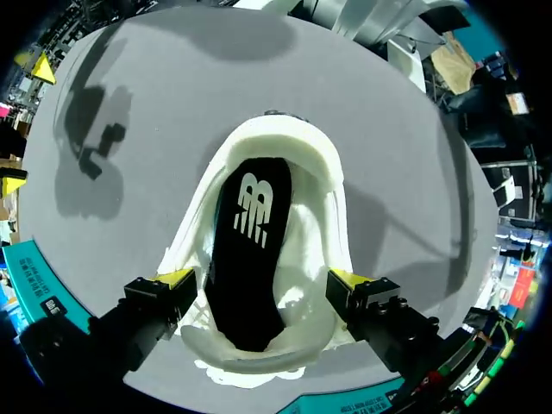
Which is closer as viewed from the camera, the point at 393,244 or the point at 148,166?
the point at 148,166

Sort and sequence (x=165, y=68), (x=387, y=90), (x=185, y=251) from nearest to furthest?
(x=185, y=251) → (x=165, y=68) → (x=387, y=90)

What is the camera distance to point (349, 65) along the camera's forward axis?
181 millimetres

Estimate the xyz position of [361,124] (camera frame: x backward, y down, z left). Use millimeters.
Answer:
(-186, -99, -113)

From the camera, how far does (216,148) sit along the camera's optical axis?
0.582ft

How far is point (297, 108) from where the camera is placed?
0.180 metres

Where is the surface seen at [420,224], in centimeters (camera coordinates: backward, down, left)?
(-20.0, 2.7, -22.3)

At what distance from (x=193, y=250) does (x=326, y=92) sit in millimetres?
214

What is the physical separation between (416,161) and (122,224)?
404 millimetres

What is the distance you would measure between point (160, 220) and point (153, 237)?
2.4 centimetres

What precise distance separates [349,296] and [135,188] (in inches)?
8.96

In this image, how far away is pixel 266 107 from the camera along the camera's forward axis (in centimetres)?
17.8

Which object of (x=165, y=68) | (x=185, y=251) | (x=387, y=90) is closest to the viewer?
(x=185, y=251)

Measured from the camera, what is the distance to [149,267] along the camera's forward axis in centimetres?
17.8

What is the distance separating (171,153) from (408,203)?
30.2cm

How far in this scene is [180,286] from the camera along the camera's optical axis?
0.076 m

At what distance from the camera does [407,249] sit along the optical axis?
200mm

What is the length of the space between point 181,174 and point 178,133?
0.048 meters

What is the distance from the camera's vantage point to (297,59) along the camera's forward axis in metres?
0.176

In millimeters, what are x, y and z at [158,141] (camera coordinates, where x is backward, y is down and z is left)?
(-171, -73, 127)

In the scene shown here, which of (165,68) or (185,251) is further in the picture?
(165,68)

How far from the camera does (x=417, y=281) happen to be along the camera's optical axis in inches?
8.12
